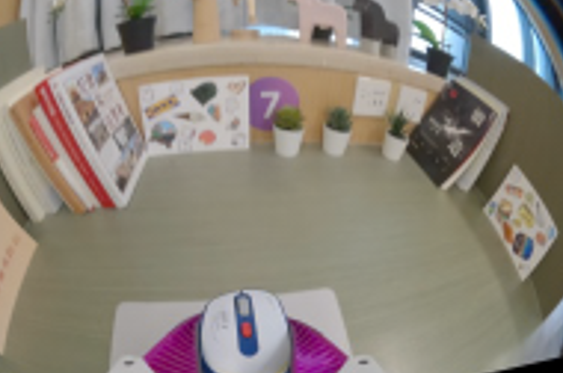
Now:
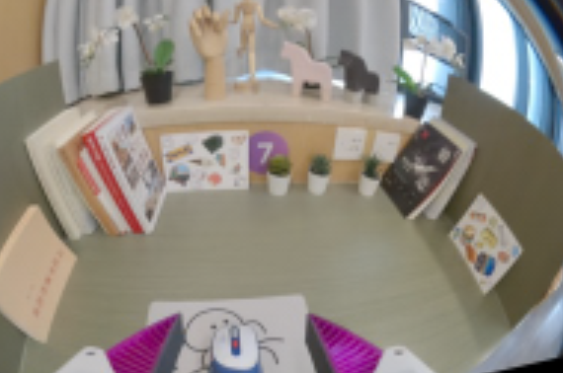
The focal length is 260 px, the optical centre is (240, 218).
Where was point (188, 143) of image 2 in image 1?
[172, 94]
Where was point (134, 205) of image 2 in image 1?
[101, 172]
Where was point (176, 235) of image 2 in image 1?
[156, 209]
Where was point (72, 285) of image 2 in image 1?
[30, 280]
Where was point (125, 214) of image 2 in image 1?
[91, 184]
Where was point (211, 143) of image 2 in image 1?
[202, 92]
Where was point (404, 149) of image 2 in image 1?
[431, 109]
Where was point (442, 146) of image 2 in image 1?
[475, 107]
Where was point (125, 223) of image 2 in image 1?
[92, 196]
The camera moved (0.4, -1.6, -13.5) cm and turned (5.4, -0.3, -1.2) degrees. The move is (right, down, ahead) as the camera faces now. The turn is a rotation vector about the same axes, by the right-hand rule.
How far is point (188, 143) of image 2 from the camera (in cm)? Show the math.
In image 1: (172, 94)
Lens distortion: too large to triangulate
Depth: about 59.5 cm
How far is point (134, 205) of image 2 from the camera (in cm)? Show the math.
In image 1: (101, 172)
Lens distortion: too large to triangulate
Depth: about 49.0 cm
